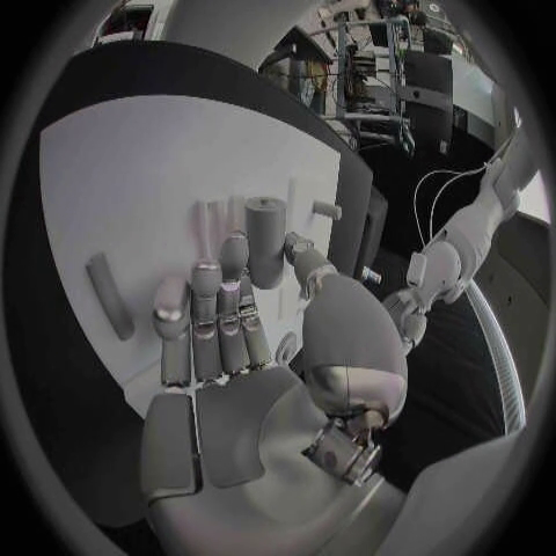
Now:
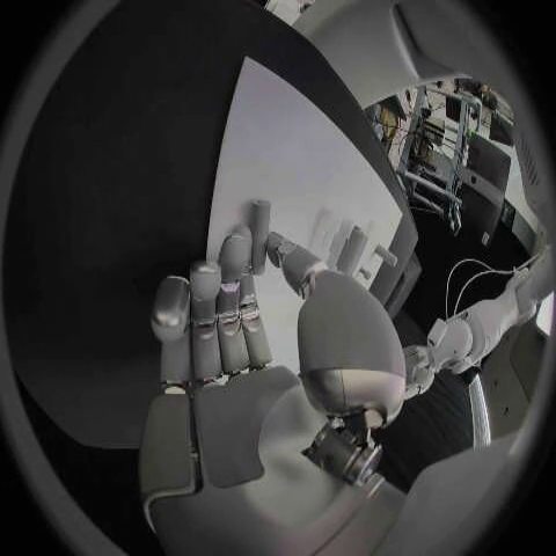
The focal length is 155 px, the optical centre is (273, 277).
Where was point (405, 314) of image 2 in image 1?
[383, 249]
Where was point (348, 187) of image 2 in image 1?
[229, 156]
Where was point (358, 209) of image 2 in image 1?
[261, 175]
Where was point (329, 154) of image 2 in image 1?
[177, 135]
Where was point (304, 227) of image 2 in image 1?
[177, 244]
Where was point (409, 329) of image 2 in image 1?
[391, 264]
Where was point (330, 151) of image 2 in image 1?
[177, 130]
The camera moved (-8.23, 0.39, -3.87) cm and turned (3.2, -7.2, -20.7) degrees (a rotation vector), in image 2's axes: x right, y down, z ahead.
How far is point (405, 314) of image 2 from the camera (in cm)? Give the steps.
Match in image 1: (383, 249)
Lens distortion: too large to triangulate
Estimated depth: about 210.8 cm
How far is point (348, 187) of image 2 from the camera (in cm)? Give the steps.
Match in image 1: (229, 156)
Lens distortion: too large to triangulate
Estimated depth: about 16.3 cm
